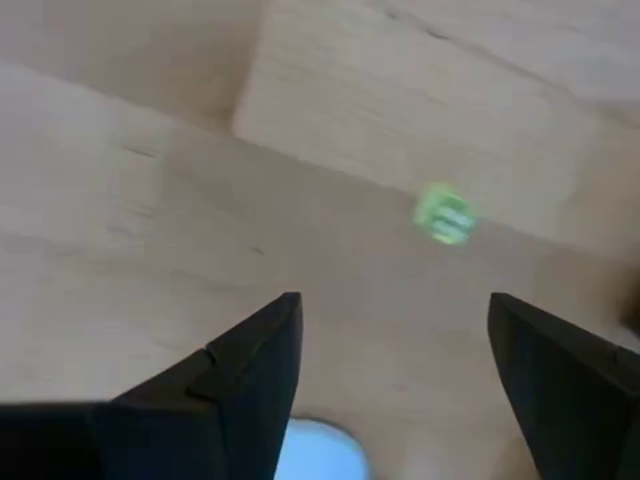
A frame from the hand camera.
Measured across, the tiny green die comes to 17 mm.
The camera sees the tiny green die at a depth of 150 mm.
